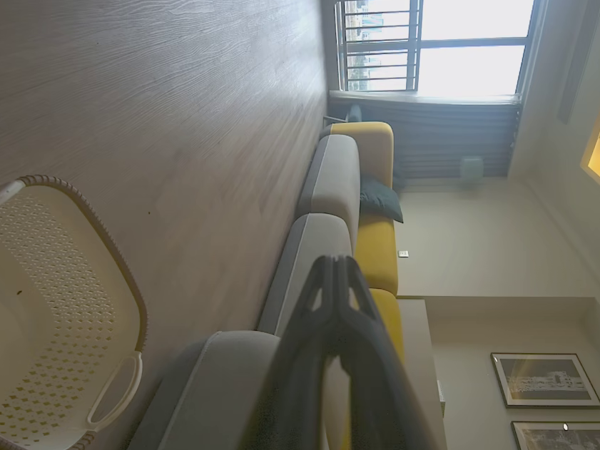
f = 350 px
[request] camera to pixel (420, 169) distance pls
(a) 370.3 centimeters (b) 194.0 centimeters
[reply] a
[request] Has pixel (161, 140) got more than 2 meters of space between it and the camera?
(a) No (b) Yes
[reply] a
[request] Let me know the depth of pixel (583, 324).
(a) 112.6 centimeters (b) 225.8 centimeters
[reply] b
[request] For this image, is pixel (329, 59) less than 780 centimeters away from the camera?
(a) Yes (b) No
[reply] a
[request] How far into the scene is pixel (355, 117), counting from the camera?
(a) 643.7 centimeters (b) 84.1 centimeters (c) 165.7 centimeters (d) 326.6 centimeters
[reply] d
